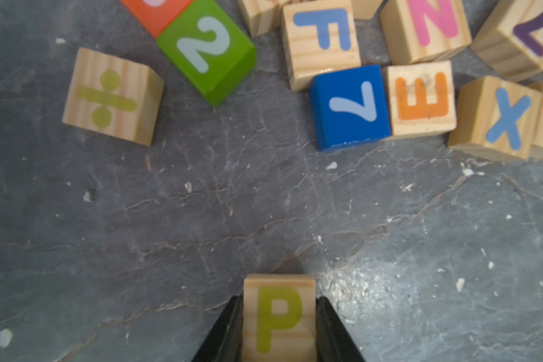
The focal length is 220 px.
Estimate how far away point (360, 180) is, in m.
0.109
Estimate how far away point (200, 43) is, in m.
0.089
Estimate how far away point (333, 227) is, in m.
0.108
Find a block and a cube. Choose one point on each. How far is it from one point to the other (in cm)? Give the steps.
Block: at (117, 87), depth ~ 8.8 cm
Cube: at (348, 98), depth ~ 9.4 cm
Gap in the image plane ~ 9.7 cm
Depth gap = 9.4 - 8.8 = 0.6 cm
Distance = sqrt(gap in the image plane**2 + depth gap**2) = sqrt(9.7**2 + 0.6**2) = 9.7 cm
